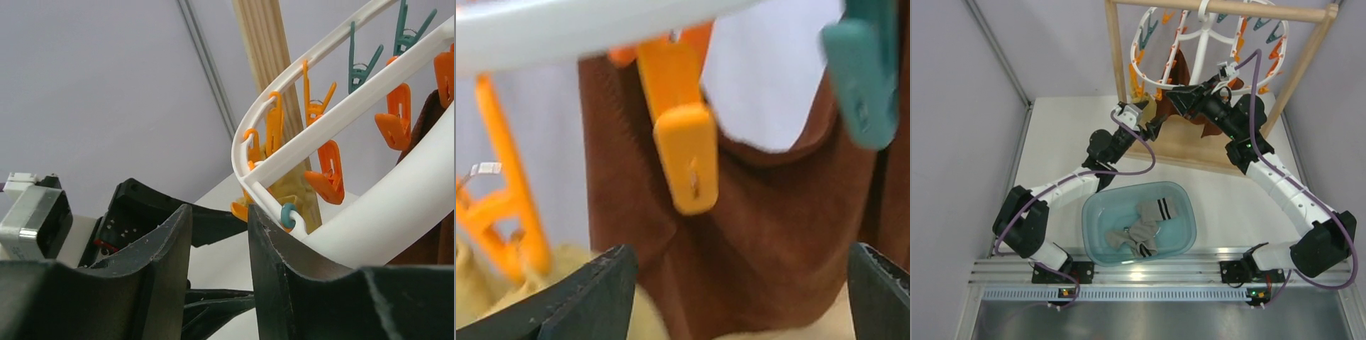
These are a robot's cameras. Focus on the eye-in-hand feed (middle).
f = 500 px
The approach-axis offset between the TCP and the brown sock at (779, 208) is 122mm.
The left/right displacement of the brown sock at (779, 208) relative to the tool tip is 33mm right.
